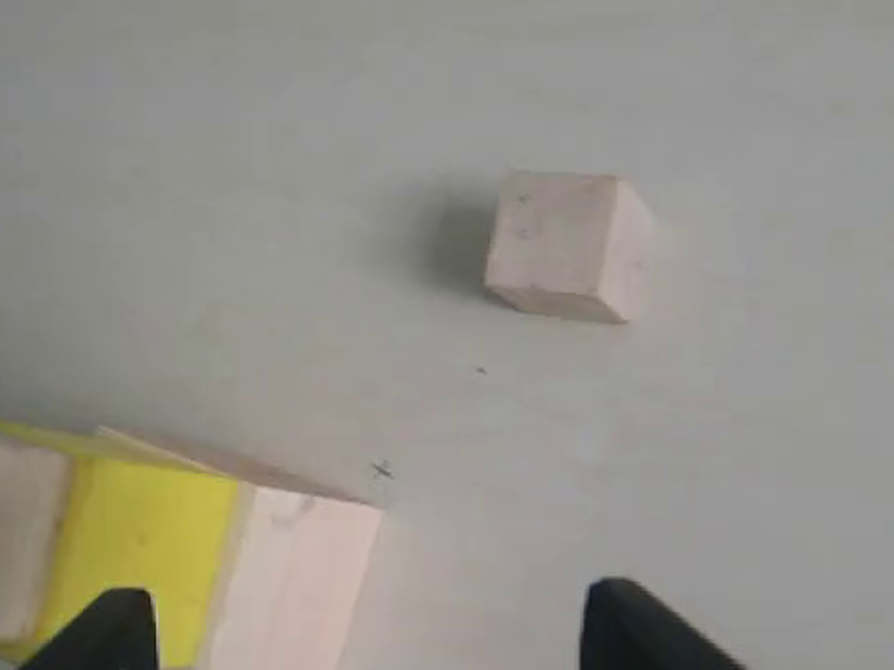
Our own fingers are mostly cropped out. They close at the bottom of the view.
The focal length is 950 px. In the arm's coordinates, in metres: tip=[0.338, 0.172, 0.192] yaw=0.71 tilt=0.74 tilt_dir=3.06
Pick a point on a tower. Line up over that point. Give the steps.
Tower: at (74, 543)
Going straight down, the gripper lands at: (717, 589)
Offset right in the image ≈ -0.139 m
Offset up in the image ≈ 0.011 m
Image right, in the arm's axes = (cos(yaw), sin(yaw)) = (cos(0.71), sin(0.71)) = (0.758, 0.652)
Image up, in the arm's axes = (-sin(yaw), cos(yaw)) = (-0.652, 0.758)
Move = offset right · image right + offset up · image up = -0.139 · (0.758, 0.652) + 0.011 · (-0.652, 0.758) = (-0.113, -0.082) m
Target = tip + move = (0.338, 0.172) + (-0.113, -0.082) = (0.225, 0.090) m
Length of the move = √((-0.113)² + (-0.082)²) = 0.140 m
Lined up before the move (within 0.02 m)? 0.140 ≥ 0.02, so no
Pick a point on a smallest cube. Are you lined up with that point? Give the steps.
Smallest cube: at (571, 247)
Going straight down, the gripper lands at: (717, 589)
Offset right in the image ≈ -0.032 m
Offset up in the image ≈ 0.105 m
Image right, in the arm's axes = (cos(yaw), sin(yaw)) = (cos(0.71), sin(0.71)) = (0.758, 0.652)
Image up, in the arm's axes = (-sin(yaw), cos(yaw)) = (-0.652, 0.758)
Move = offset right · image right + offset up · image up = -0.032 · (0.758, 0.652) + 0.105 · (-0.652, 0.758) = (-0.093, 0.059) m
Target = tip + move = (0.338, 0.172) + (-0.093, 0.059) = (0.245, 0.231) m
Length of the move = √((-0.093)² + 0.059²) = 0.110 m
Lined up (within 0.02 m)? 0.110 ≥ 0.02, so no
